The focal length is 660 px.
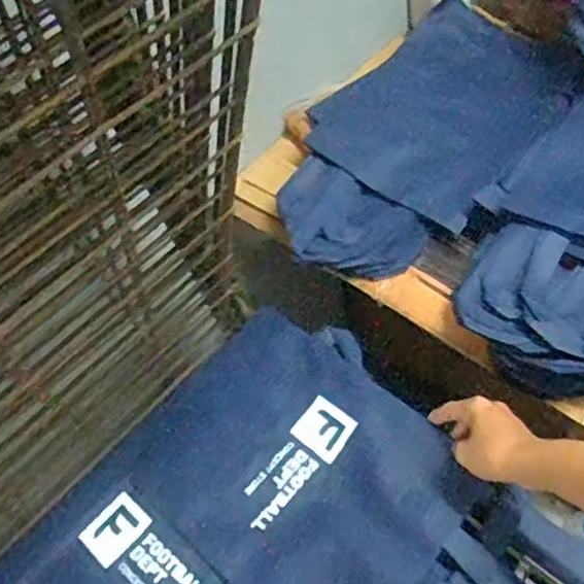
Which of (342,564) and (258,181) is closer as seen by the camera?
(342,564)

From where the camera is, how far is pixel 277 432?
74.7 cm

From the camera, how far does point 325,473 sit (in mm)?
708

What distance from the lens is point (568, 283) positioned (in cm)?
68.7

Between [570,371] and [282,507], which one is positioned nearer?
[570,371]

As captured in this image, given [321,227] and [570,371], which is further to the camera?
[321,227]

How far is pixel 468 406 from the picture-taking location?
0.638 m

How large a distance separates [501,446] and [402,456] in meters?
0.145

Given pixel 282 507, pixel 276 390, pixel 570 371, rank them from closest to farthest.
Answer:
1. pixel 570 371
2. pixel 282 507
3. pixel 276 390

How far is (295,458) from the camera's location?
72.6 centimetres

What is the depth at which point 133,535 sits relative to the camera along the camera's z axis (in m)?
0.720

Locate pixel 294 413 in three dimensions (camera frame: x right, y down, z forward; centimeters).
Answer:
(0.4, 13.6, 75.4)

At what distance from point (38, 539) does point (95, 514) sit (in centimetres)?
6.4

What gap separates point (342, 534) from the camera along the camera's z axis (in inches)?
26.30

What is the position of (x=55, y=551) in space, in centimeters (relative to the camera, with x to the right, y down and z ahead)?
(-24.4, 27.0, 72.8)

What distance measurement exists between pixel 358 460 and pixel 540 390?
0.204 meters

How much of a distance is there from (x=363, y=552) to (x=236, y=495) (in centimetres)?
14.9

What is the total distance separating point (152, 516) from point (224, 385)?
0.158 metres

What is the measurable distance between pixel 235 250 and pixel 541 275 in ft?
1.349

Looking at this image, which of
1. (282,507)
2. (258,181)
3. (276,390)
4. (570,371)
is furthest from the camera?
(258,181)

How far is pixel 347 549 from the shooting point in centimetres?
65.8

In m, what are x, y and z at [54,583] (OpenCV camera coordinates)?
(-0.239, 0.295, 0.710)

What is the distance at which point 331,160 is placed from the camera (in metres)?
0.883
